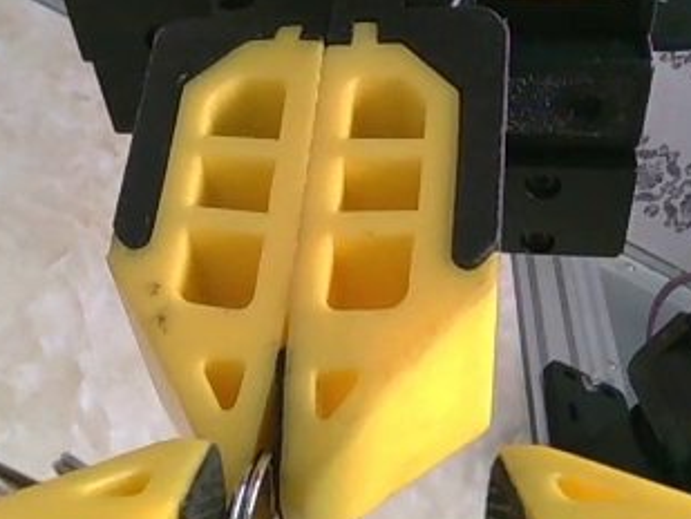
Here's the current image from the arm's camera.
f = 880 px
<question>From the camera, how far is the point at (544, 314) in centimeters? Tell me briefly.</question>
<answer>Depth: 69.1 centimeters.</answer>
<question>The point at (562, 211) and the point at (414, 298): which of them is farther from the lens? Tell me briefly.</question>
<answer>Probably the point at (562, 211).</answer>
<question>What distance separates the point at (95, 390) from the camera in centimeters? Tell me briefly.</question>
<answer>Estimated at 44.5 centimeters.</answer>
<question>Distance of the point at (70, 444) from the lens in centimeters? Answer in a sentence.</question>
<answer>I'd say 42.0 centimeters.</answer>
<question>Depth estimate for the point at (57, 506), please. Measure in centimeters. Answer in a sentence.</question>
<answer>The point at (57, 506) sits about 7.8 centimeters away.</answer>
